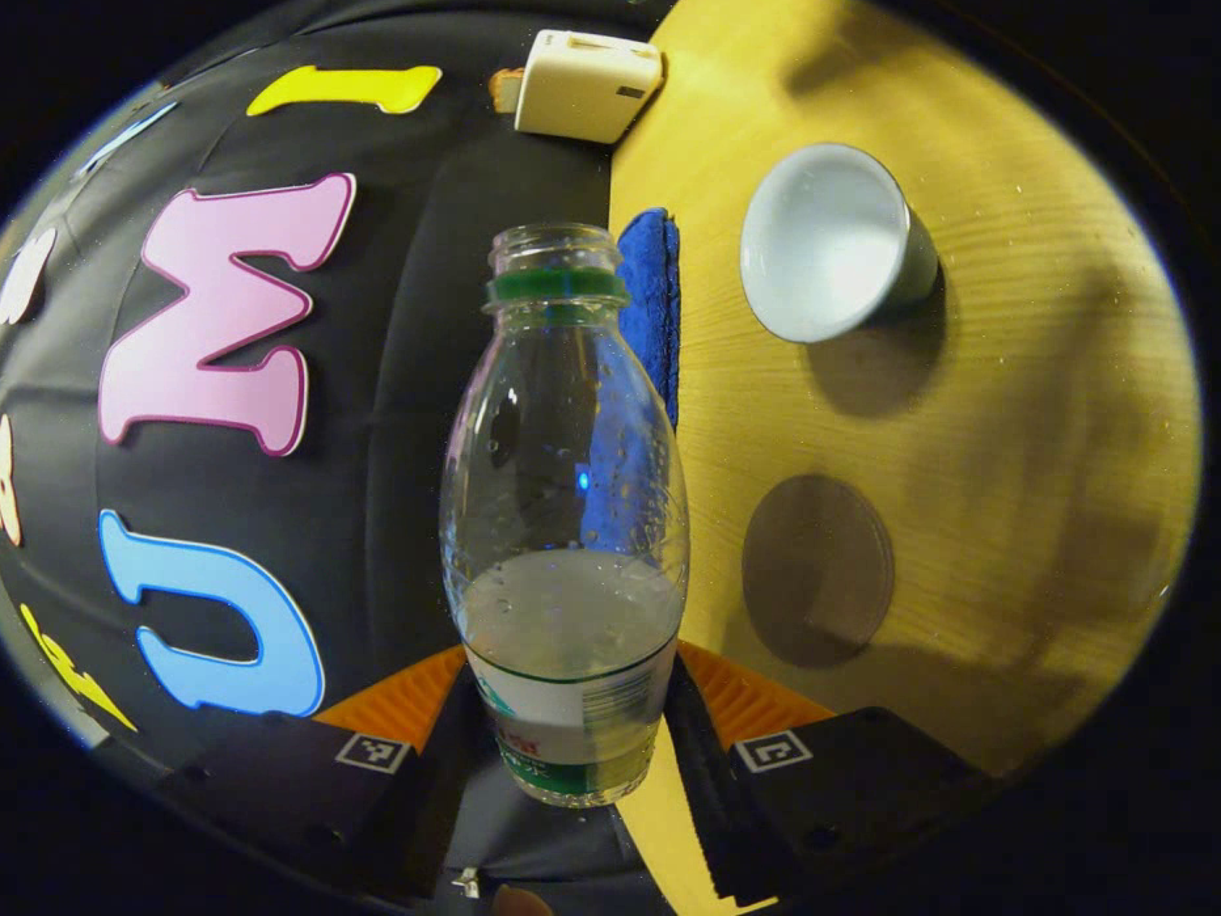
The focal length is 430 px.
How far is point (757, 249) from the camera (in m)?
0.13
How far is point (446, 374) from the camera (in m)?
0.43
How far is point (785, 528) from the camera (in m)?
0.18
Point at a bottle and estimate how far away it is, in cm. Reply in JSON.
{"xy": [565, 524], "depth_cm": 8.3}
